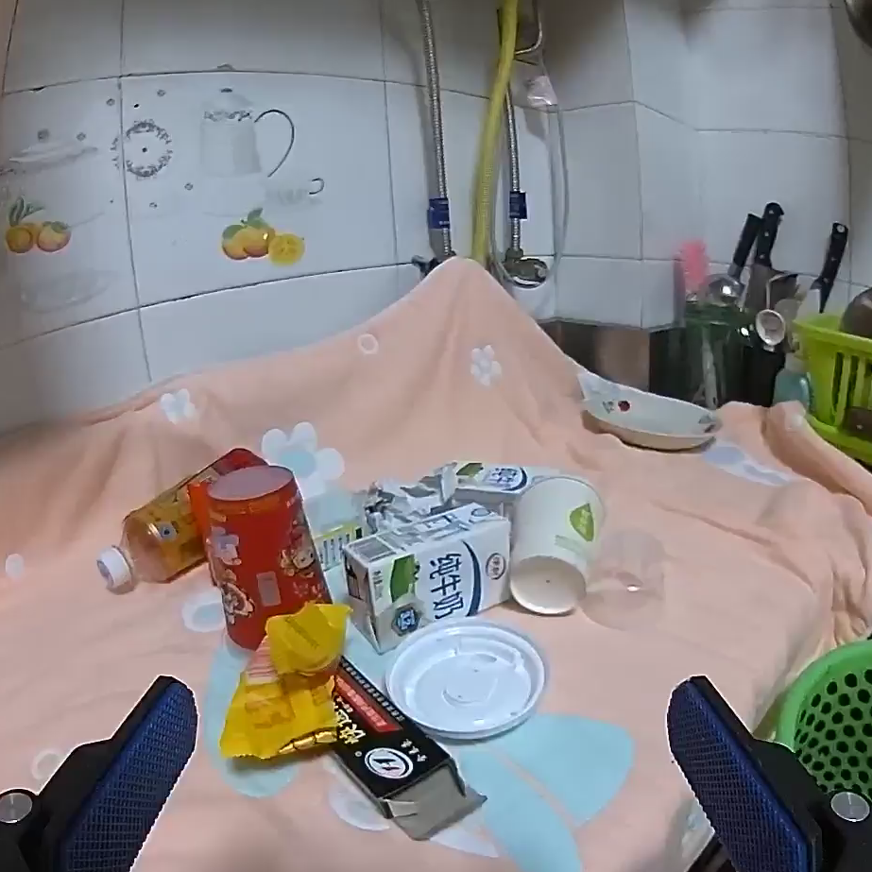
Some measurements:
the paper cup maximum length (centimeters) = 10.2
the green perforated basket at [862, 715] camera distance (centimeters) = 38.2
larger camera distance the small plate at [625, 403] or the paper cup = small plate
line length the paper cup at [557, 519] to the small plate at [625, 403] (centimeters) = 46.0
